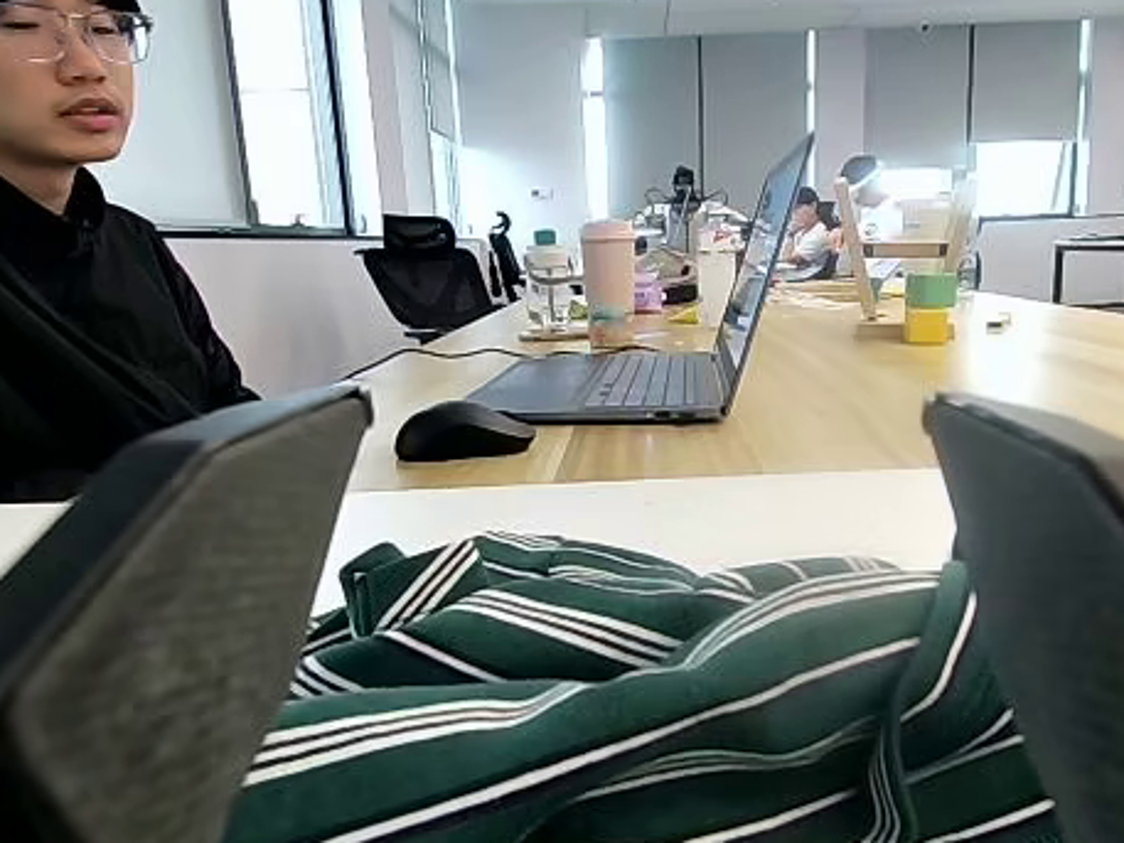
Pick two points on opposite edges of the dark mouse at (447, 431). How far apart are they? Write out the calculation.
Physical span ~ 8.9 cm
Edge pixels: (399, 431), (534, 431)
Span in pixels = 534 - 399 = 135 px
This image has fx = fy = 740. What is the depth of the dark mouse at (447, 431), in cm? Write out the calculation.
Depth = focal length * physical span / span in pixels = 740 * 8.9 / 135 = 48.8 cm
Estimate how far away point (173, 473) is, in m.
0.062
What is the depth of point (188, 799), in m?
0.062
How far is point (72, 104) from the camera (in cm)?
66.5
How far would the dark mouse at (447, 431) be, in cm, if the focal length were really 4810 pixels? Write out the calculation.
Depth = focal length * physical span / span in pixels = 4810 * 8.9 / 135 = 317.1 cm
